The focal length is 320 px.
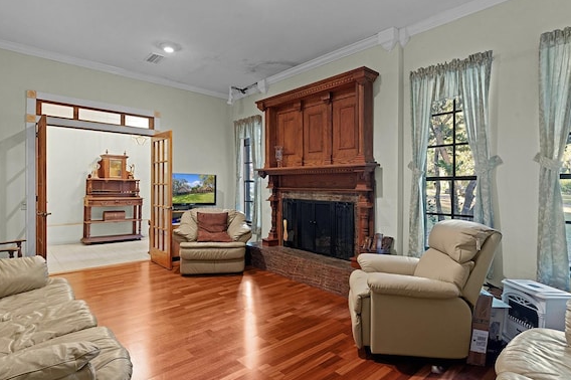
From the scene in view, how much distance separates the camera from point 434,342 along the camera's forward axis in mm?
2270

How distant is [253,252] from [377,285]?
10.1 ft

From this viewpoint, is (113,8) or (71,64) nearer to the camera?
(113,8)

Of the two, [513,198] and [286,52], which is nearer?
[513,198]

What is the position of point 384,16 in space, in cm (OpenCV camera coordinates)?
(111, -195, 363)

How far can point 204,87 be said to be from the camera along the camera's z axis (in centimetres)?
623

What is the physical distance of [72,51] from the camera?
4589mm

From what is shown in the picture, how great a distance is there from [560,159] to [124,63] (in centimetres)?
567

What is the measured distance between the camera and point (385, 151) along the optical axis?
402cm

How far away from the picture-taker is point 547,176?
2819 millimetres

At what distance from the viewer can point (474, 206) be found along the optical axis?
3.26 m

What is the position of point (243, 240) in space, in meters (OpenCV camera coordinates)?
(-0.64, 0.78, 4.94)

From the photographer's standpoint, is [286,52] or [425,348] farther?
[286,52]

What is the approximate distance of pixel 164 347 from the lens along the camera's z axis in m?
2.56

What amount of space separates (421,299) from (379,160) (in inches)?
84.5

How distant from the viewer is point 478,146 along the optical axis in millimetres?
3242

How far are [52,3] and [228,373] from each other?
3.99 metres

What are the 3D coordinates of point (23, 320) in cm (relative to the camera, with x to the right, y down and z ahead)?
(-167, 83, 204)

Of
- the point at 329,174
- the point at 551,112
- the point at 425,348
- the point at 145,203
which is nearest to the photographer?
the point at 425,348

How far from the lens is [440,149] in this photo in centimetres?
368

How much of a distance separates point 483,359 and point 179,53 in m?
4.93

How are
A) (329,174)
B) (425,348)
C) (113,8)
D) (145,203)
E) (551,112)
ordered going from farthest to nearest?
(145,203)
(329,174)
(113,8)
(551,112)
(425,348)

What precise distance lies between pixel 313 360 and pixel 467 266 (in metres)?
1.32
